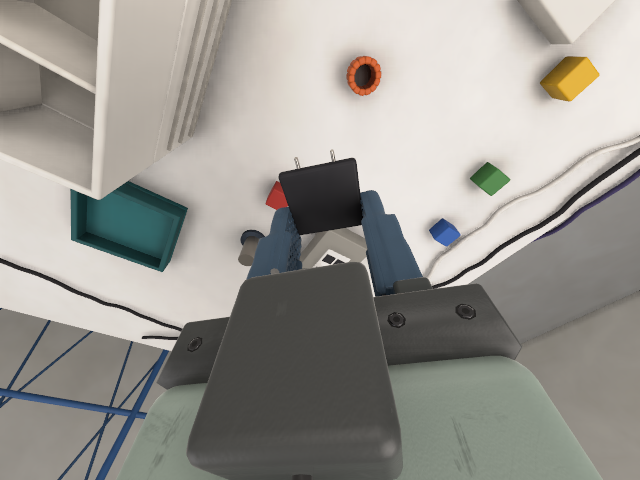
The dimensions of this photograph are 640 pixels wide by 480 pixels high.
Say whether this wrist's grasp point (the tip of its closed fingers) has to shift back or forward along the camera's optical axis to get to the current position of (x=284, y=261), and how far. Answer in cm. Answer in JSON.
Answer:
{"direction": "back", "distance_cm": 4.4}

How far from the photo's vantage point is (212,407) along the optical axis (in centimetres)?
3.8

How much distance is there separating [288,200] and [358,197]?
0.04 metres

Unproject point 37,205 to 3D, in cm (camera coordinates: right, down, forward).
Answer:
(-41.7, -5.1, 35.6)

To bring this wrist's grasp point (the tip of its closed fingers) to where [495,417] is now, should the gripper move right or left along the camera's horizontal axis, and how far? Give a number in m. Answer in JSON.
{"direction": "right", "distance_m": 0.027}

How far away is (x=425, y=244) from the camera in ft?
1.31

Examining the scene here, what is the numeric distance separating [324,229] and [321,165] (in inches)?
1.66

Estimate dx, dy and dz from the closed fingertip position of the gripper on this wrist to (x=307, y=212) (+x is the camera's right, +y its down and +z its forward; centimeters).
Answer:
(-1.3, -0.2, -1.0)

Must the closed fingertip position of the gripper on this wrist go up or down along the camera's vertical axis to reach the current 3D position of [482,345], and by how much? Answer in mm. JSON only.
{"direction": "down", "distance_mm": 39}

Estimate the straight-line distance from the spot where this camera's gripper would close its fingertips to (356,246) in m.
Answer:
0.21

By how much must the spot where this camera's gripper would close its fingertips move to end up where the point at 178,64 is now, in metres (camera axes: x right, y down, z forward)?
(-0.114, -0.119, 0.027)

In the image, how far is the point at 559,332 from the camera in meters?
1.85

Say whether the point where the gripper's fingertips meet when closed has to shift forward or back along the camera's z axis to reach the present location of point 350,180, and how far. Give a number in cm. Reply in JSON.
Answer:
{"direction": "back", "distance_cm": 2.3}

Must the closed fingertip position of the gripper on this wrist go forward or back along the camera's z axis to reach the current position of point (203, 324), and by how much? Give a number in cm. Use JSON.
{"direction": "back", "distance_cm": 7.8}

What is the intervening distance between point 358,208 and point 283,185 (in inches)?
1.83

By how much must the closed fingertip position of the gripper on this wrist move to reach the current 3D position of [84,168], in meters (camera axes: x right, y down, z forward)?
(-0.177, -0.037, 0.017)

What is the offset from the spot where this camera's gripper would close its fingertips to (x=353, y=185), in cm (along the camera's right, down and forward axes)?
(1.3, -1.6, -2.1)

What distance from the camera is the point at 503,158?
1.021 ft

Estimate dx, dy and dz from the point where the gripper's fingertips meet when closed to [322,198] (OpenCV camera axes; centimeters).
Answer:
(-0.4, -1.0, -1.6)

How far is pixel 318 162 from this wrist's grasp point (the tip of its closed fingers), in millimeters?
180
